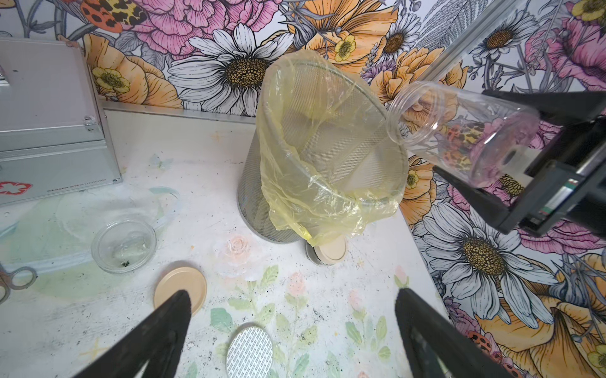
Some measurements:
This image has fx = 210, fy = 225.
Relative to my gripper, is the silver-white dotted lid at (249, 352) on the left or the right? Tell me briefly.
Looks like left.
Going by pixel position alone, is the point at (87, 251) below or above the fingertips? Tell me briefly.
The point at (87, 251) appears above the fingertips in the image.
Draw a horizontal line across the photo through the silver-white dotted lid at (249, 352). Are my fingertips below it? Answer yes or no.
No.
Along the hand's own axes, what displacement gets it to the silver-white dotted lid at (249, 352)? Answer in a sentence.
It's 8.1 centimetres left, 32.4 centimetres down and 14.2 centimetres forward in the gripper's frame.
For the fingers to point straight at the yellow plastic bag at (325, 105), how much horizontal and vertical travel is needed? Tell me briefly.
The move is 5.2 centimetres right and 3.2 centimetres up.
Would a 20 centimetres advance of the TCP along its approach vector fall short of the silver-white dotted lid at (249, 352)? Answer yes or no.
No
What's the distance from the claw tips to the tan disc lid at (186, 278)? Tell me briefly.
Something like 35.5 centimetres.
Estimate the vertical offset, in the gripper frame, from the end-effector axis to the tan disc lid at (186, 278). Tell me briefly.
It's 22.1 centimetres down in the gripper's frame.
